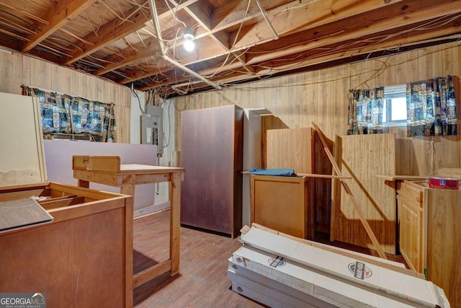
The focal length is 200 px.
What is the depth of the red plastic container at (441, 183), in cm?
159.0
